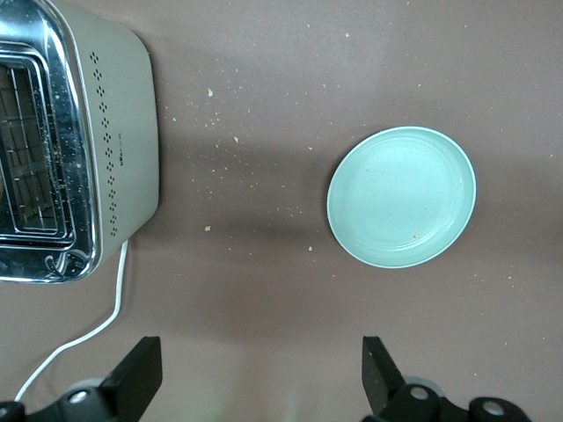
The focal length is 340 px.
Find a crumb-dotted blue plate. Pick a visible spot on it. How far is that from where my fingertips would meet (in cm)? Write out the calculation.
Where the fingertips would meet: pixel (263, 343), depth ≈ 16.4 cm
Crumb-dotted blue plate: pixel (403, 188), depth ≈ 47.0 cm
Forward = object depth − fingertip depth = 47.0 − 16.4 = 30.6 cm
Right of the fingertips ≈ 17.5 cm
Down from the fingertips ≈ -9.8 cm
Distance = √(forward² + right² + down²) = √(30.6² + 17.5² + (-9.8)²) = 36.6 cm
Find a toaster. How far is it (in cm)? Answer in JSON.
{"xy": [79, 134], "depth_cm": 27.0}
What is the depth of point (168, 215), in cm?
48.6
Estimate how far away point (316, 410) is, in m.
0.62
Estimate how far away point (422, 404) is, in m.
0.10
